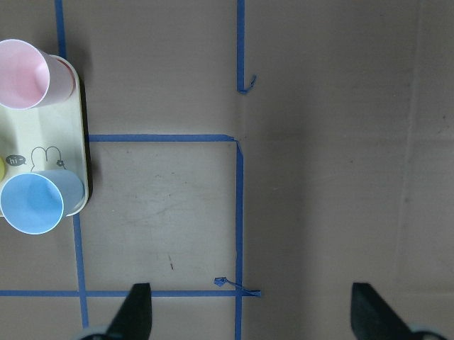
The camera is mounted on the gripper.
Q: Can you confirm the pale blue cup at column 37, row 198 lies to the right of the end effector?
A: No
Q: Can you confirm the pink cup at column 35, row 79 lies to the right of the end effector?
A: No
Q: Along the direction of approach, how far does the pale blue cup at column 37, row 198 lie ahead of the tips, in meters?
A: 0.288m forward.
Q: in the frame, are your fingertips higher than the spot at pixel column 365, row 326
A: Yes.
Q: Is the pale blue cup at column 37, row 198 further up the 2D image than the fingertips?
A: Yes.
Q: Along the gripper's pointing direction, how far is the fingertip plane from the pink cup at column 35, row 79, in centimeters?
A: Approximately 30.6cm.
